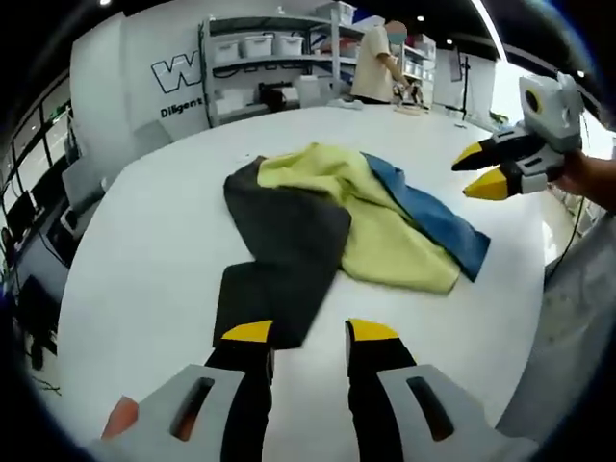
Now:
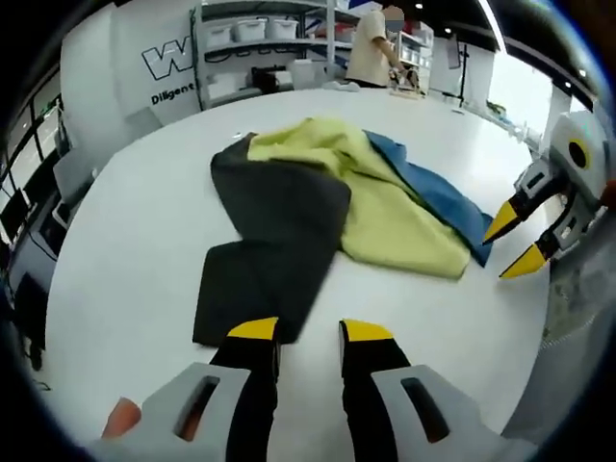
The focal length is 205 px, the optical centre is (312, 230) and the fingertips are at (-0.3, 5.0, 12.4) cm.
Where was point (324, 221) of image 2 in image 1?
[327, 244]
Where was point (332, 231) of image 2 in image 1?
[334, 252]
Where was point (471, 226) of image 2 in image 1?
[462, 245]
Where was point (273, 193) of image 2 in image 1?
[282, 219]
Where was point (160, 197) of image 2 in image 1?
[174, 215]
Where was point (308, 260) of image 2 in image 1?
[313, 279]
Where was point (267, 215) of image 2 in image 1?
[276, 238]
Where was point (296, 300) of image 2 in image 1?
[302, 315]
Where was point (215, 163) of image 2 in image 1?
[227, 185]
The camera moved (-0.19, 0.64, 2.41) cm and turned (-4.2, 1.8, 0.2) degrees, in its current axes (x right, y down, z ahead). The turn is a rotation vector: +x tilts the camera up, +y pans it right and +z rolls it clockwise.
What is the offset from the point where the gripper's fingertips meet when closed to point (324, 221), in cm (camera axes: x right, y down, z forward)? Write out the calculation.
In image 1: (327, 244)
Lens distortion: small
With the camera's turn undone = (327, 244) rotated by (4.2, -1.8, -0.2) degrees = (321, 229)
Shift in y = 229 - 221 = 8 px, too small to triangulate
Depth by eye ≈ 16.9 cm
Right of the camera = (x - centre x) * depth / focal length = (324 - 312) * 16.9 / 205 = 1.0 cm
Down from the camera = (y - centre y) * depth / focal length = (221 - 230) * 16.9 / 205 = -0.7 cm
From the fingertips = (right, down, depth) - fingertips = (1.0, -0.7, 16.9) - (-0.3, 5.0, 12.4) = (1.3, -5.7, 4.5) cm
Between the fingers? no
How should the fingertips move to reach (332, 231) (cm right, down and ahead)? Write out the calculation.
In image 1: (334, 252)
Lens distortion: small
With the camera's turn undone = (334, 252) rotated by (4.2, -1.8, -0.2) degrees = (327, 237)
Shift in y = 237 - 231 = 6 px, too small to triangulate
Depth by eye ≈ 16.6 cm
Right of the camera = (x - centre x) * depth / focal length = (332 - 312) * 16.6 / 205 = 1.6 cm
Down from the camera = (y - centre y) * depth / focal length = (231 - 230) * 16.6 / 205 = 0.1 cm
From the fingertips = (right, down, depth) - fingertips = (1.6, 0.1, 16.6) - (-0.3, 5.0, 12.4) = (1.9, -4.9, 4.2) cm
Between the fingers? no
